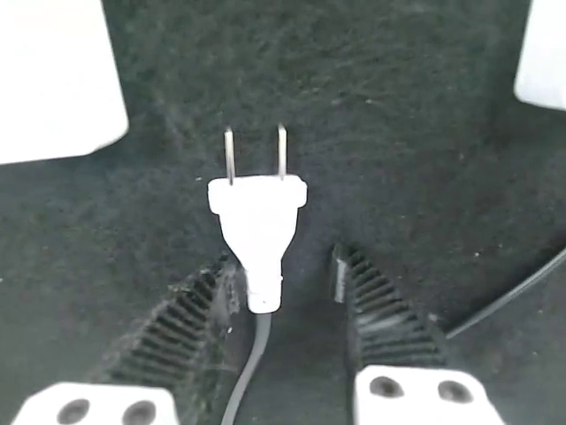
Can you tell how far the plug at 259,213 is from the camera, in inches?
3.9 in

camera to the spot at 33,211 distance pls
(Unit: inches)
4.2 in

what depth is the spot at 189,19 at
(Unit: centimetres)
8.9 cm

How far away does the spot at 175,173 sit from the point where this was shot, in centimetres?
10.5 cm

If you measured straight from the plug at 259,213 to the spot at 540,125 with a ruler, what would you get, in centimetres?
7.6 cm

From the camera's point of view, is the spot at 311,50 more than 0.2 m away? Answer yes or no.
No

